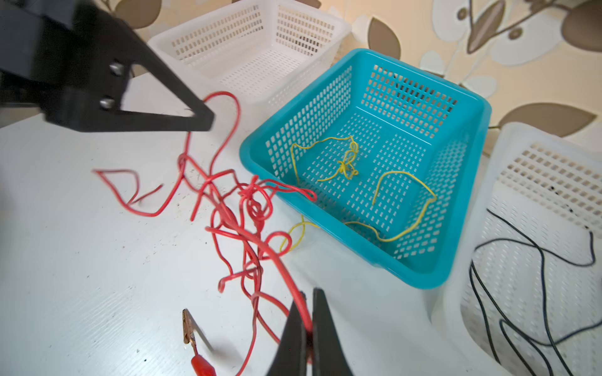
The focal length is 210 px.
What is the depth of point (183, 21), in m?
0.56
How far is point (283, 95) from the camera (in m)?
0.36
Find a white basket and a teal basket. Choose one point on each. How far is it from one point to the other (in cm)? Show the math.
White basket: at (542, 182), depth ~ 34.3 cm
Teal basket: at (417, 122), depth ~ 42.8 cm
Gap across the image ~ 19.8 cm
Depth gap = 42.8 - 34.3 = 8.5 cm
Straight-line distance = sqrt(gap across the image**2 + depth gap**2) = sqrt(19.8**2 + 8.5**2) = 21.5 cm
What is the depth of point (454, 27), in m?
0.39
